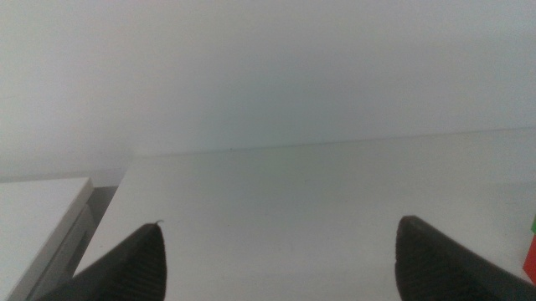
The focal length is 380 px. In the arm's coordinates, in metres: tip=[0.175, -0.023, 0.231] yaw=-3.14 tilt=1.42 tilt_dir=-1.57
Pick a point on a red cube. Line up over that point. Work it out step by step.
Red cube: at (532, 250)
Going straight down, the gripper lands: below the image
Error right in the image ≈ 0.254 m
Error up in the image ≈ 0.188 m
Image right, in the arm's axes = (cos(yaw), sin(yaw)) = (cos(-3.14), sin(-3.14)) = (-1.000, -0.002)
Image up, in the arm's axes = (-sin(yaw), cos(yaw)) = (0.002, -1.000)
Move = error right × image right + error up × image up = 0.254 × (-1.000, -0.002) + 0.188 × (0.002, -1.000) = (-0.254, -0.189) m
Target = tip + move = (0.175, -0.023) + (-0.254, -0.189) = (-0.079, -0.212) m
Distance to move = √((-0.254)² + (-0.189)²) = 0.317 m
Already lined up (within 0.02 m)? 0.317 ≥ 0.02, so no
